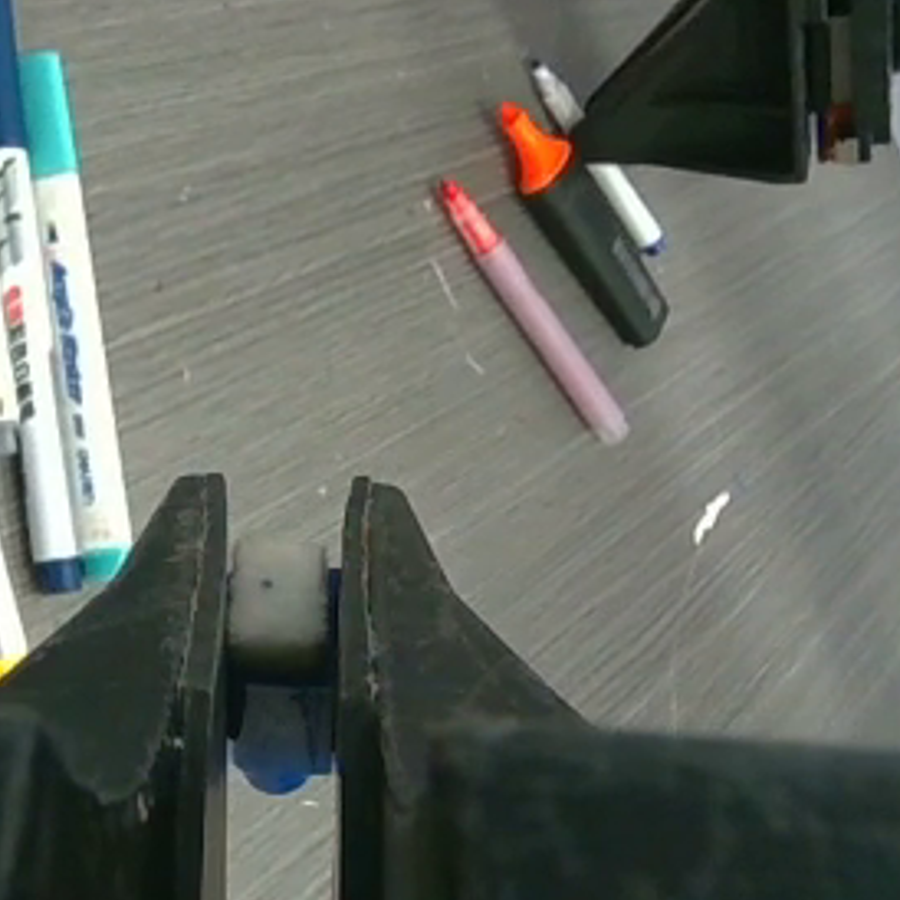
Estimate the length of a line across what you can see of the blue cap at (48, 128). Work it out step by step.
Real size ≈ 2.9 cm
Opposite edges: (37, 54), (56, 174)
Apparent size = √((56 - 37)² + (174 - 54)²) = 121 px
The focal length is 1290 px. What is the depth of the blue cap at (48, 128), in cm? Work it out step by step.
Depth = focal length · real size / apparent size = 1290 · 2.9 / 121 = 30.9 cm
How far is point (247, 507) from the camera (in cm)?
32.6
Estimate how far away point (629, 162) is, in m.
0.43
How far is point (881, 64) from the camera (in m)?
0.37
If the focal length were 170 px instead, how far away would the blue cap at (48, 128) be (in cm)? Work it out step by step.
Depth = focal length · real size / apparent size = 170 · 2.9 / 121 = 4.1 cm
